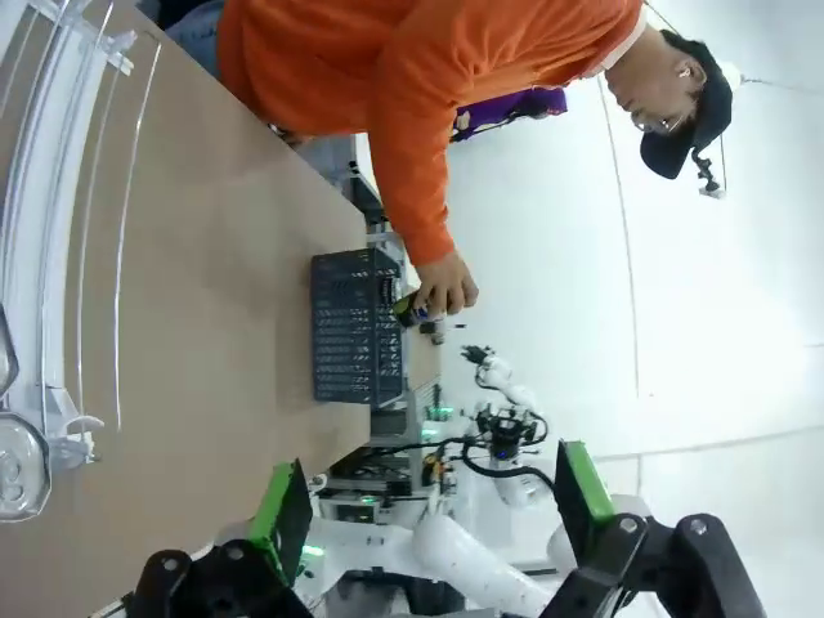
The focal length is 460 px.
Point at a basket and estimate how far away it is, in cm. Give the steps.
Position in the image: (355, 328)
Edges: (354, 252), (358, 402)
Size in pixels = √((358 - 354)² + (402 - 252)²) = 150 px
True size ≈ 27.7 cm
Distance = focal length · true size / size in pixels = 460 · 27.7 / 150 = 84.9 cm
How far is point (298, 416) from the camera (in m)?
0.779
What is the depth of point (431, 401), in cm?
315.8
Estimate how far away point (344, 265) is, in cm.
84.9
